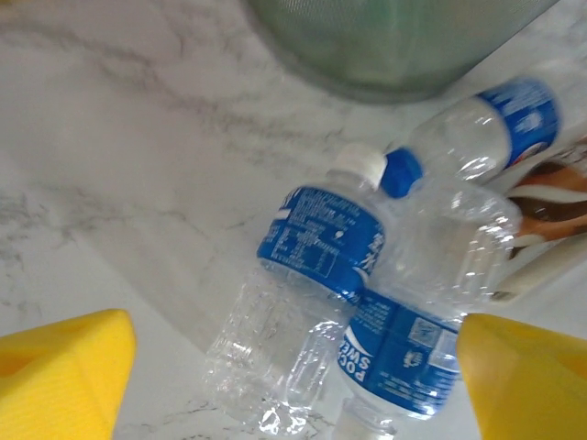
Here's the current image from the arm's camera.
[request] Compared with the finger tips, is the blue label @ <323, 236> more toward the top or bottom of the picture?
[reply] top
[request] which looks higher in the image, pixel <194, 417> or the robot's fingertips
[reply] the robot's fingertips
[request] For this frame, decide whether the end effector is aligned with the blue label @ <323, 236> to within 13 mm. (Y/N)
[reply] N
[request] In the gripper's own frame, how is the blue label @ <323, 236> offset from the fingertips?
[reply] right 13 mm; down 24 mm; forward 84 mm
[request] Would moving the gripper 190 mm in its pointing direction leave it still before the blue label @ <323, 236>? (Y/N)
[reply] N
